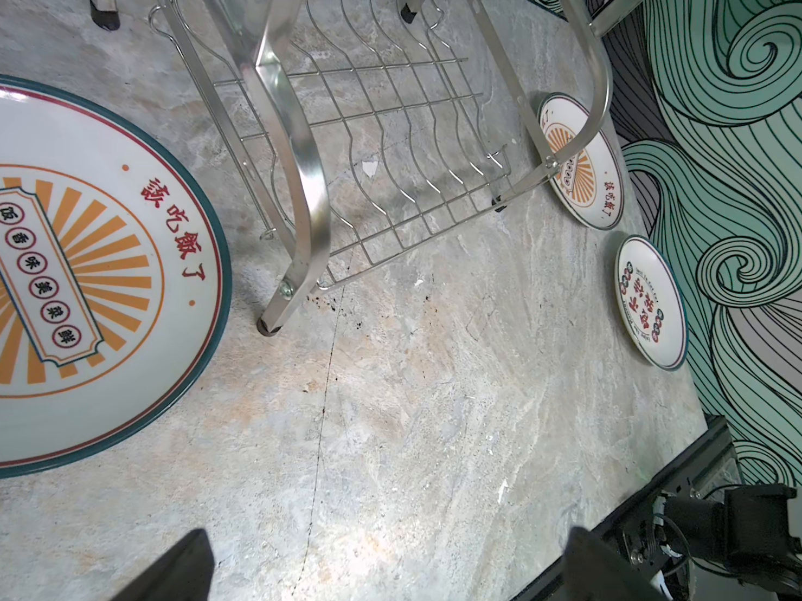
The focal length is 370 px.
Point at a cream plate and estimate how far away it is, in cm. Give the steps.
Position in the image: (53, 283)
Edge pixels: (52, 88), (52, 466)
Size in pixels = 466 - 88 = 378 px
Real size ≈ 20.0 cm
Depth = focal length · real size / size in pixels = 370 · 20.0 / 378 = 19.6 cm
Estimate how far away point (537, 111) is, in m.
0.536
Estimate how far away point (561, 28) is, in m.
0.636
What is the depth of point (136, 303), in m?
0.227
